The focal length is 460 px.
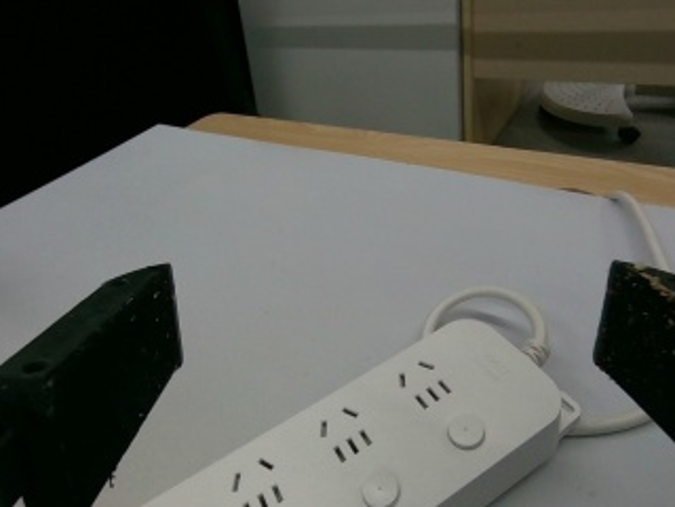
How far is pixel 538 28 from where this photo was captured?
124.1cm

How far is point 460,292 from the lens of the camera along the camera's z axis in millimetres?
272

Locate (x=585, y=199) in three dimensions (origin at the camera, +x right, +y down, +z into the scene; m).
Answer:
(0.196, -0.043, 0.358)

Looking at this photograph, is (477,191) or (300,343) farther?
(477,191)

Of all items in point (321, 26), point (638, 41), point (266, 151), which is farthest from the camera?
point (321, 26)

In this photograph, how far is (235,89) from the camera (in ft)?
5.516

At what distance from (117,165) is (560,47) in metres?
1.199

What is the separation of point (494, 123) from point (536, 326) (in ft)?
5.534

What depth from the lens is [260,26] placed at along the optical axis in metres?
1.613

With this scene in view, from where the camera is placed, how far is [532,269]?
30.6cm

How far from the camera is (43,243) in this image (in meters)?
0.457

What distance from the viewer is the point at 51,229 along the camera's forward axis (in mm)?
482

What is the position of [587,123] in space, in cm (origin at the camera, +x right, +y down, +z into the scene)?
(98.6, -51.2, 177.8)

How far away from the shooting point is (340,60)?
1.533 m

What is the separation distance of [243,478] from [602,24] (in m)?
1.400

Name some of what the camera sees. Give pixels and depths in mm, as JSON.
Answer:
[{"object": "power strip", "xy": [397, 444], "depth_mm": 189}]

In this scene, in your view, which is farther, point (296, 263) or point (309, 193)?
point (309, 193)

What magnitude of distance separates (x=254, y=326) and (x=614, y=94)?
2044 mm
